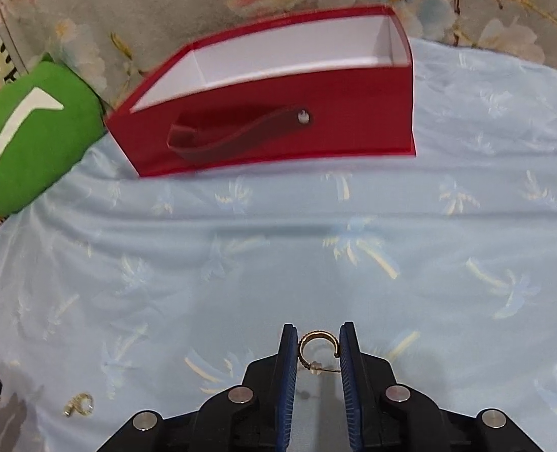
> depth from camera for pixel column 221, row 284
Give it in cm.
Its depth is about 20 cm.
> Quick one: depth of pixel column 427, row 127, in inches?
Roughly 12 in.
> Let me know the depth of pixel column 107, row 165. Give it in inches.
17 in from the camera.
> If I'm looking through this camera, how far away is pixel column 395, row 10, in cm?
Estimated at 38 cm.
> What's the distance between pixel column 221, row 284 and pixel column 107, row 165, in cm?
34 cm or so.
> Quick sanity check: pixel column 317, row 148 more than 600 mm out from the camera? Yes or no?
No
